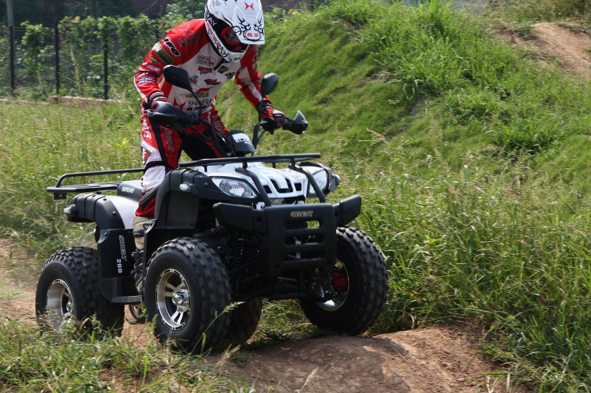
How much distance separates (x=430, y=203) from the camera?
34.8 feet

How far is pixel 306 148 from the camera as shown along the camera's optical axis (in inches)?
677

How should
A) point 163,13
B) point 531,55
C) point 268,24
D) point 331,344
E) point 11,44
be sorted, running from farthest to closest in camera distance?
point 163,13 > point 11,44 > point 268,24 > point 531,55 > point 331,344

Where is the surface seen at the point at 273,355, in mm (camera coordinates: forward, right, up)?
(7940, -129, -917)

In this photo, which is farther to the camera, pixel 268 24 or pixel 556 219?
pixel 268 24

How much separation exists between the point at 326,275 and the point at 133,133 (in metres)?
11.5

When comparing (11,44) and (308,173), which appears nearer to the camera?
(308,173)

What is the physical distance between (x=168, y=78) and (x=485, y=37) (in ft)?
39.0

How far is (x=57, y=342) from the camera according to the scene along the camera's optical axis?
763cm

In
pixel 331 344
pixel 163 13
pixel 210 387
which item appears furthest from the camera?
pixel 163 13

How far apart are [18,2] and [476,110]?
45703 millimetres

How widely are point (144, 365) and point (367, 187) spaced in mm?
5473

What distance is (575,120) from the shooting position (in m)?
15.1

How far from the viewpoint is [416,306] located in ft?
31.2

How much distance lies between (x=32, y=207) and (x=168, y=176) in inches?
273

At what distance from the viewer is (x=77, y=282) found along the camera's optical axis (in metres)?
8.69

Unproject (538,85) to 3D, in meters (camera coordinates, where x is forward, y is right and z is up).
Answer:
(17.04, 3.02, 1.38)

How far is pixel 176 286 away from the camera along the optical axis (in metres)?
7.62

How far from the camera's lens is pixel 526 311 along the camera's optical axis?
8.17 metres

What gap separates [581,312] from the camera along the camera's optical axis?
794 cm

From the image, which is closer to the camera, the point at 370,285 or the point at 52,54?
the point at 370,285

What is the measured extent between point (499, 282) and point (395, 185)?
3125 millimetres

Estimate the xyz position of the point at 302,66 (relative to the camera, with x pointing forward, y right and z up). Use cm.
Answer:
(2067, 11, 196)
